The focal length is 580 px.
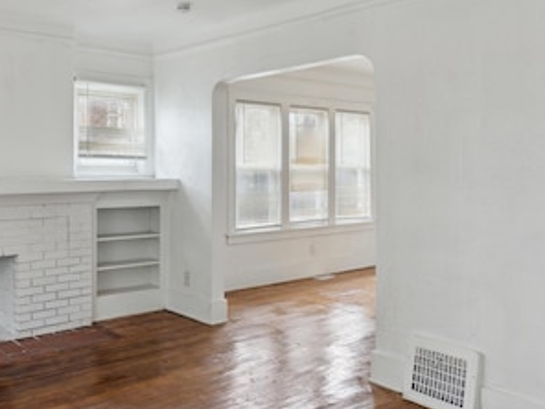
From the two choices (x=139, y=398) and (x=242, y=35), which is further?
(x=242, y=35)

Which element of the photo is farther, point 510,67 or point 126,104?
point 126,104

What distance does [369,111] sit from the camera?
8.49 metres

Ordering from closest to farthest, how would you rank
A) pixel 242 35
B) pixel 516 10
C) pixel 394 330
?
pixel 516 10 → pixel 394 330 → pixel 242 35

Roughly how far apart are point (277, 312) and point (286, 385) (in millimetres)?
1905

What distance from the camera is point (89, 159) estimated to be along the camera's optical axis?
17.8ft

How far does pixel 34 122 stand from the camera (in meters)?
4.76

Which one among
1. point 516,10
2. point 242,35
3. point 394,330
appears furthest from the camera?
point 242,35

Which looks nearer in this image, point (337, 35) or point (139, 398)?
point (139, 398)

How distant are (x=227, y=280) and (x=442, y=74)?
3.70m

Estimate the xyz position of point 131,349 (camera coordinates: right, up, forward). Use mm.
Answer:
(-1140, -1160, 4606)

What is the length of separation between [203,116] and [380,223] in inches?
81.4

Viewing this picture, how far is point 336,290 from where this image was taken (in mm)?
6995

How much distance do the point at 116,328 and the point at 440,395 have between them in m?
2.71

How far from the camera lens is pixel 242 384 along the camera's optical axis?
4030 mm

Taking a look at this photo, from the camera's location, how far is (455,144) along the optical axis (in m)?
3.79

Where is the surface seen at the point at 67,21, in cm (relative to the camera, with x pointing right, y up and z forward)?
(-176, 157, 473)

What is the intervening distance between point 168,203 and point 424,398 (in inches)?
118

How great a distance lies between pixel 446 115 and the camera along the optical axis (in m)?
3.82

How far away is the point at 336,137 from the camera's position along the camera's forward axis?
7.99 meters

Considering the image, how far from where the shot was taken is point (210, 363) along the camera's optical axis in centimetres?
438

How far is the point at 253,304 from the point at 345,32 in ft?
10.0

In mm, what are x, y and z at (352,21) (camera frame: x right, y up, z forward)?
(539, 1297, 4242)
